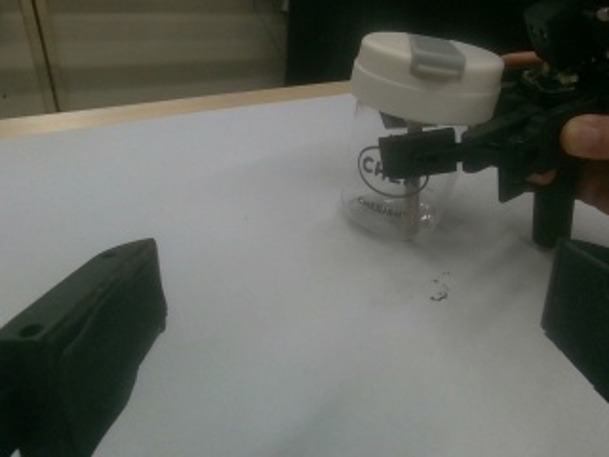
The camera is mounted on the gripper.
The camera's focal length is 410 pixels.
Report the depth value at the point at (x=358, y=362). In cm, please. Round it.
19
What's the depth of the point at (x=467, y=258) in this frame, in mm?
274
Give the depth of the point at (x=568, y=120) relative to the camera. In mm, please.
190
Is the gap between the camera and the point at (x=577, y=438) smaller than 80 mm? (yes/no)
No
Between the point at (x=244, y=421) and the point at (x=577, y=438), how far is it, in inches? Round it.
6
